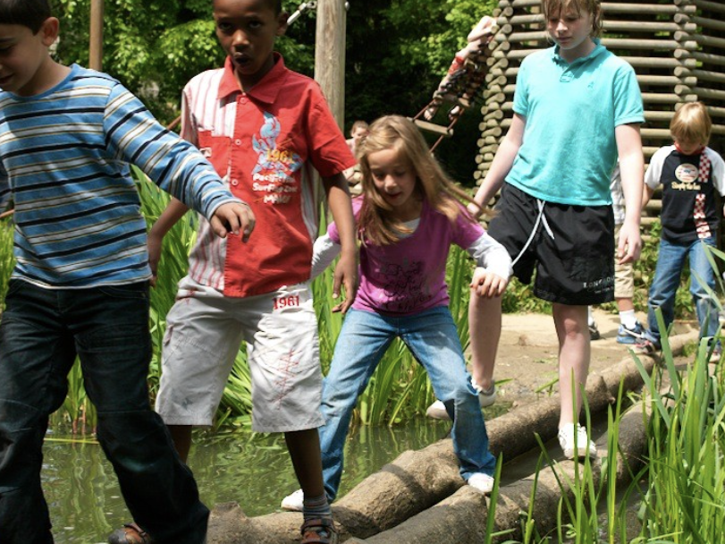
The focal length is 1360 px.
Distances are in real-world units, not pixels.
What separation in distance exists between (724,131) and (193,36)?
41.7ft

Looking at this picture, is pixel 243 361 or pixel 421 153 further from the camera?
pixel 243 361

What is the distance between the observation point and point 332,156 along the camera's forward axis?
12.2 feet

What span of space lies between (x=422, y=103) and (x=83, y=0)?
31.2 feet

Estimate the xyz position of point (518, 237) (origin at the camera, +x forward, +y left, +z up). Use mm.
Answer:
(4979, -571, 126)

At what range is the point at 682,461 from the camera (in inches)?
129

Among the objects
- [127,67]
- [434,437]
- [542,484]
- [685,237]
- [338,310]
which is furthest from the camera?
[127,67]

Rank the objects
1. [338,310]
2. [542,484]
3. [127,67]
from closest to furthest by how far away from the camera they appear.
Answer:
[338,310], [542,484], [127,67]

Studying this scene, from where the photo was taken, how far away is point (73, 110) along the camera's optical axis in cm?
324

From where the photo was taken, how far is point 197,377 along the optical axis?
3.74 meters

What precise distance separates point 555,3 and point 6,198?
83.6 inches

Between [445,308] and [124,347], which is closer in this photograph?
[124,347]

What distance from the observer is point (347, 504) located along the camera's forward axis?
159 inches

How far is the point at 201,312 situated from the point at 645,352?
444cm

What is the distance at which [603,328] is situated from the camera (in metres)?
9.96

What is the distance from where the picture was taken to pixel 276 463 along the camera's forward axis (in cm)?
531

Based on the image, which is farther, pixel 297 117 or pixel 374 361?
pixel 374 361

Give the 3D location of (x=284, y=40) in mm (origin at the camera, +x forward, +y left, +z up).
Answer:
(25723, 1475, 4382)

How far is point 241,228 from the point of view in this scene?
299 cm

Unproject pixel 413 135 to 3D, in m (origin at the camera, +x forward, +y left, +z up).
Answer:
(4.26, -0.16, 0.43)

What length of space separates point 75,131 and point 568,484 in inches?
78.5

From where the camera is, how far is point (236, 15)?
3.56 m

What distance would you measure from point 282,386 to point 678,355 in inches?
195
